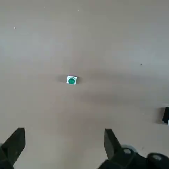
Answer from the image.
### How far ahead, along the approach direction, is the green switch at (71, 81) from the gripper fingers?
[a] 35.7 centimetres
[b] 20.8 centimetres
a

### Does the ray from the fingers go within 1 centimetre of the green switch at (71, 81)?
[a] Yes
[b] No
b

